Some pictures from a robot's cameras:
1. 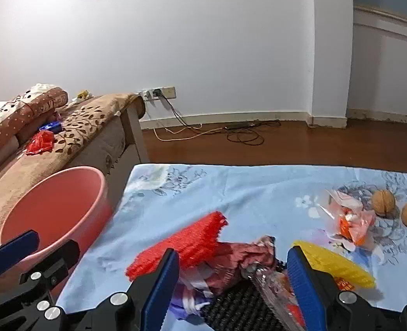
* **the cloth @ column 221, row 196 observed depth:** 0.334 m.
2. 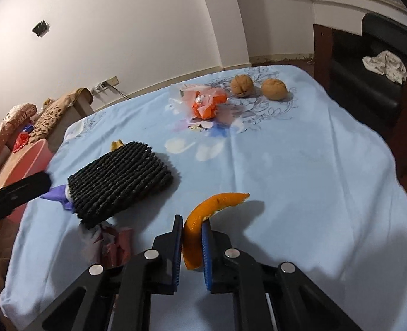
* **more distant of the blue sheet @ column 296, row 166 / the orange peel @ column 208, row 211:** The blue sheet.
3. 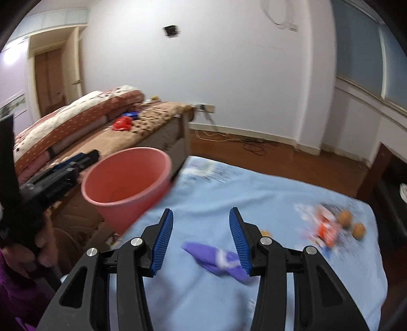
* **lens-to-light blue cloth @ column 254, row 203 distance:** 0.289 m.
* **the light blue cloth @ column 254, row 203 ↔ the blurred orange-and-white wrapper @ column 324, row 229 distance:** 0.149 m.
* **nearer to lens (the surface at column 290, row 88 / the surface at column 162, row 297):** The surface at column 162, row 297.
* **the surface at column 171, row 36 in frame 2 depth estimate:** 1.284 m.
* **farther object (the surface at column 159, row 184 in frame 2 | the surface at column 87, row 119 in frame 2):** The surface at column 87, row 119 in frame 2.
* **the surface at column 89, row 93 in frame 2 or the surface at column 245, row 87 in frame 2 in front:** The surface at column 245, row 87 in frame 2.
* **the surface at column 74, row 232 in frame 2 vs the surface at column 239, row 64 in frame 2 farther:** The surface at column 239, row 64 in frame 2.
